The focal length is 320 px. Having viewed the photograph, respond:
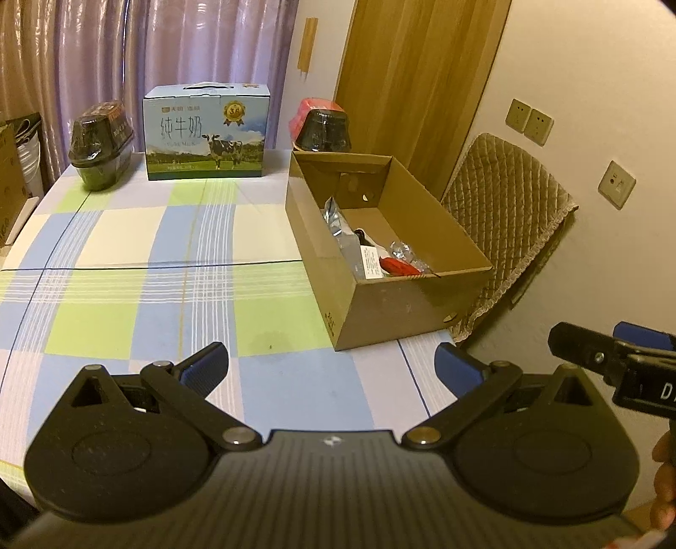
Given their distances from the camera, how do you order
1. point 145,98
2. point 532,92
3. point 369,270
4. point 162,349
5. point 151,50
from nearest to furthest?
point 162,349 → point 369,270 → point 145,98 → point 532,92 → point 151,50

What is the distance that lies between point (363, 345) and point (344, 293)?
0.345 feet

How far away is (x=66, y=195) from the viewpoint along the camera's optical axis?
0.526m

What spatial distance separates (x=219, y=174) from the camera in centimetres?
66.9

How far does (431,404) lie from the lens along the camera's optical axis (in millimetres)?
369

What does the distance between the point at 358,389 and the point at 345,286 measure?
134mm

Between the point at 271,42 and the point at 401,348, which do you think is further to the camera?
the point at 271,42

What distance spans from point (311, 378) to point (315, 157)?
15.33 inches

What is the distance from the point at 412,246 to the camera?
584 mm

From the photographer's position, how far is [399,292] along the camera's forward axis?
1.167ft

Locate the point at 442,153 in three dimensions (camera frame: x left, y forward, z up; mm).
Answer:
(-384, 1007, 403)

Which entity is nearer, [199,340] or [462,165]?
[199,340]

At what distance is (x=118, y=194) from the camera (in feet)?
1.864

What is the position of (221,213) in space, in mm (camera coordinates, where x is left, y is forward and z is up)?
(217, 583, 109)

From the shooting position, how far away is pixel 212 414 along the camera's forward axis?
67 millimetres

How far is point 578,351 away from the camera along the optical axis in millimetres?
121

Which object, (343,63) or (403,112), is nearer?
(343,63)

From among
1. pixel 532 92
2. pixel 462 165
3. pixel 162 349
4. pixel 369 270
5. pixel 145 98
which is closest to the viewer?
pixel 162 349

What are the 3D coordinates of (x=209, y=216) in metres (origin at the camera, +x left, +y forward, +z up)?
(0.236, 0.570, 0.101)

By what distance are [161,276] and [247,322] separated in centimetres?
16.4

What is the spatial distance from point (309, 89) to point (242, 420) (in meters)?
1.046

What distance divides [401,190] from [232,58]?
1.215m

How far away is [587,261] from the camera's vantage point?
0.605 metres
